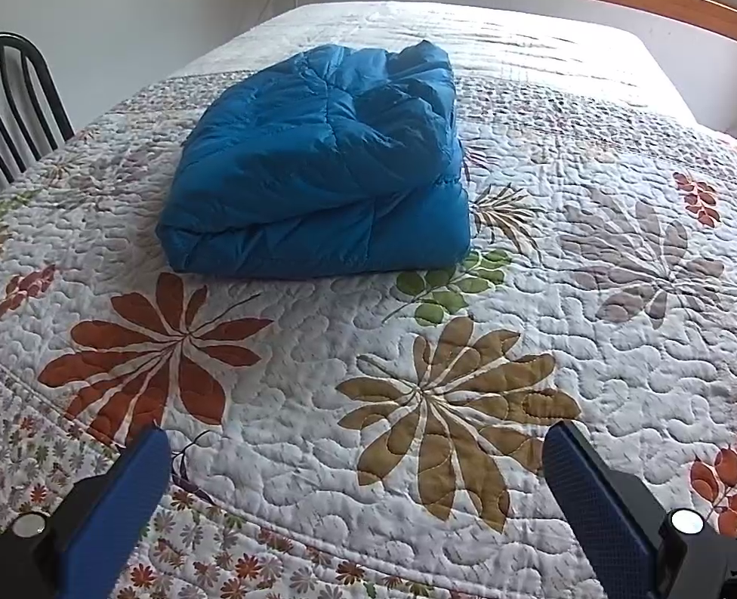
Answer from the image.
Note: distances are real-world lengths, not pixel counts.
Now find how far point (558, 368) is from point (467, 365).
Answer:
Just about 2.3 inches.
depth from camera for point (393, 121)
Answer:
Estimated at 11.6 inches.
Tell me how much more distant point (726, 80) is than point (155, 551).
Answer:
About 46.9 inches.
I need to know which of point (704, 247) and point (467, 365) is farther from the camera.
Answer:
Point (704, 247), I'd say.
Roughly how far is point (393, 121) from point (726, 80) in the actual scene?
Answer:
~81.2 inches
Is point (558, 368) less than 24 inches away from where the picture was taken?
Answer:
yes
